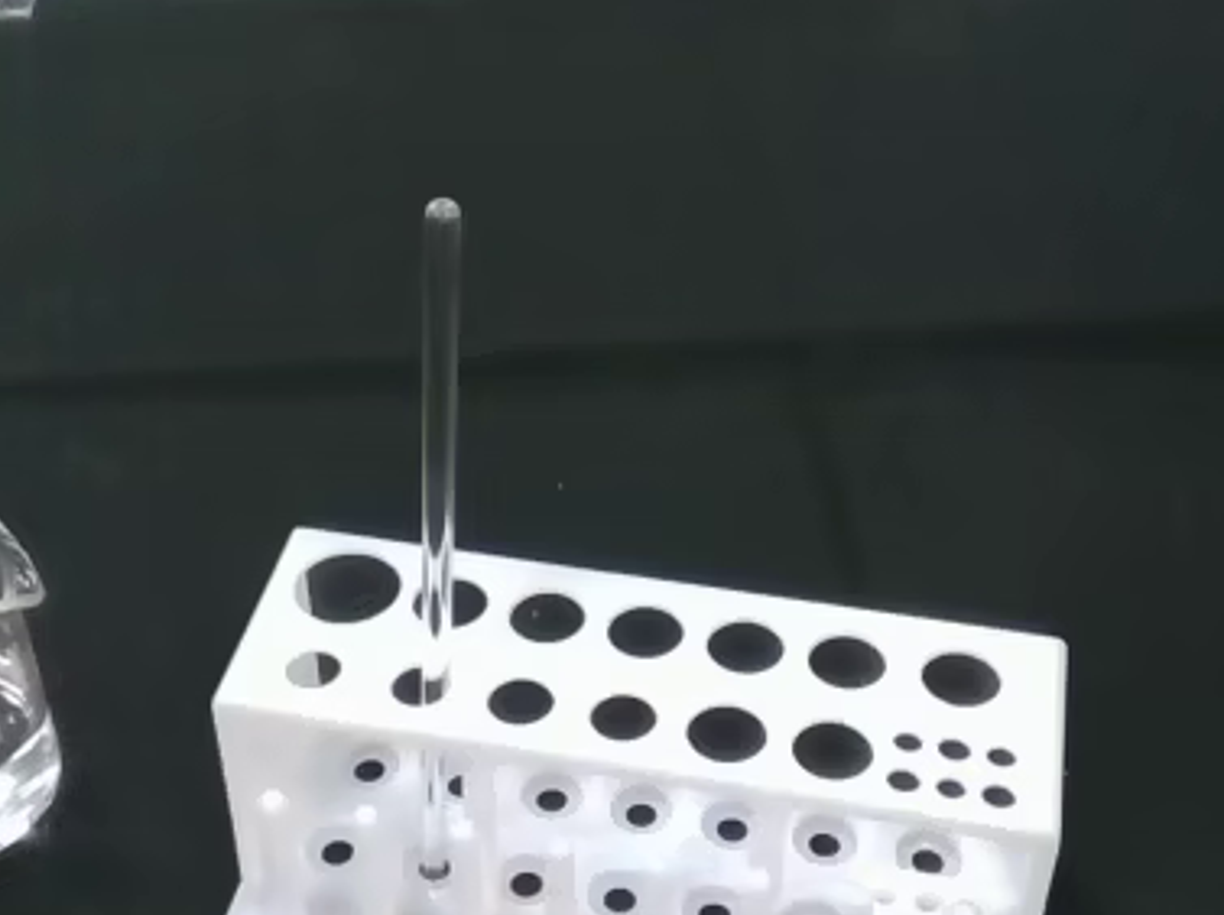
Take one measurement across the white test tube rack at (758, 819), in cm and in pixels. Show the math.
Physical size ≈ 22.6 cm
Edge pixels: (223, 753), (1047, 886)
Size in pixels = √((1047 − 223)² + (886 − 753)²) = 835 px
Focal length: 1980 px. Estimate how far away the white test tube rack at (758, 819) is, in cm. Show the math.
Depth = focal length × physical size / size in pixels = 1980 × 22.6 / 835 = 53.6 cm
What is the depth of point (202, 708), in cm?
65.1
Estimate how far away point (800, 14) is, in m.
1.003
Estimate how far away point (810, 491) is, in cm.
73.4
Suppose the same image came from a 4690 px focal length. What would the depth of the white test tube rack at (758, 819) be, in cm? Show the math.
Depth = focal length × physical size / size in pixels = 4690 × 22.6 / 835 = 126.9 cm
